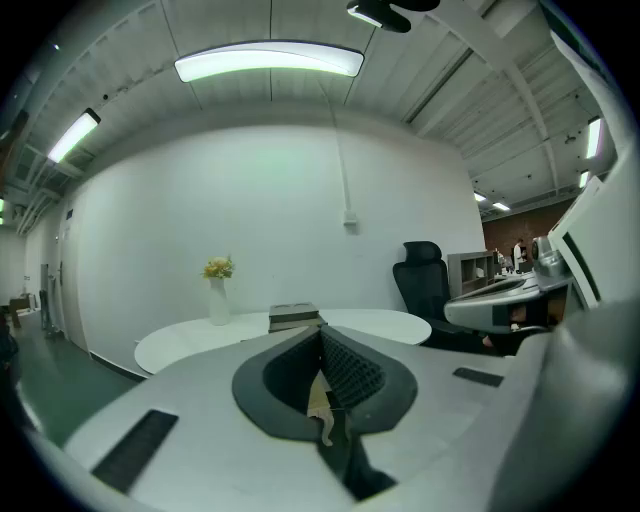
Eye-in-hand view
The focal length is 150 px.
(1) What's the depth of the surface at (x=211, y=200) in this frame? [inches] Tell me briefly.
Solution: 34.6 inches or so.
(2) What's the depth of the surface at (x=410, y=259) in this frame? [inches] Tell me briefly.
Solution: 35.4 inches or so.
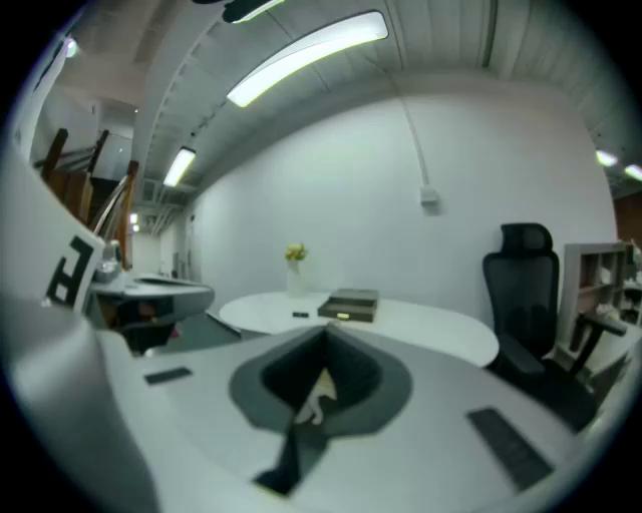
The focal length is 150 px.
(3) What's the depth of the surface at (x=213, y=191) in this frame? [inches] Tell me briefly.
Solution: 84.1 inches or so.
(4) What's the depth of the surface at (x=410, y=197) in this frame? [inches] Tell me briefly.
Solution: 30.3 inches or so.
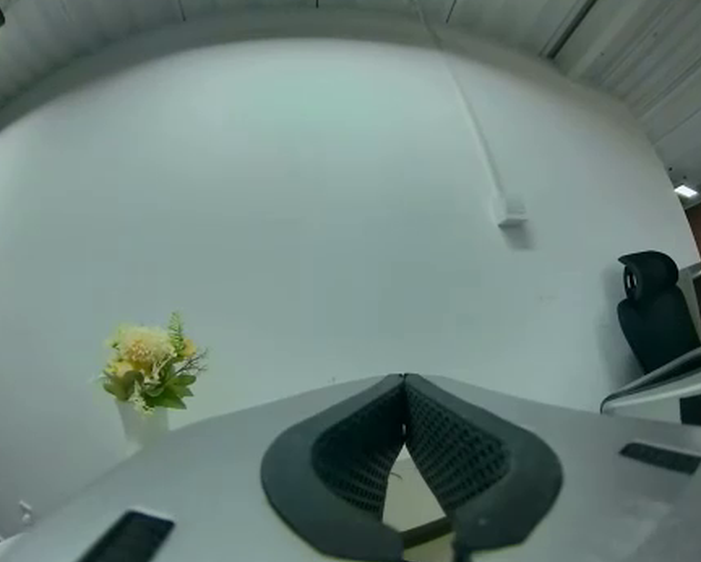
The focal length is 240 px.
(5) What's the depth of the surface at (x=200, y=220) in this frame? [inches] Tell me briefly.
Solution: 22.2 inches or so.
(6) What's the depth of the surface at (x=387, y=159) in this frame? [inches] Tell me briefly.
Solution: 24.1 inches or so.
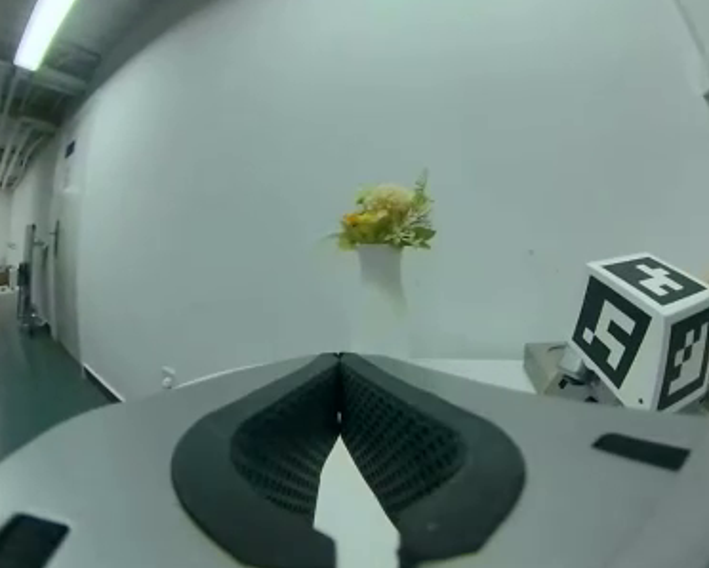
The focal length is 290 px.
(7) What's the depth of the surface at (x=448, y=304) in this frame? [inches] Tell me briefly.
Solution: 24.5 inches or so.
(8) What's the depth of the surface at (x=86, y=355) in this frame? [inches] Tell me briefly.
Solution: 65.7 inches or so.
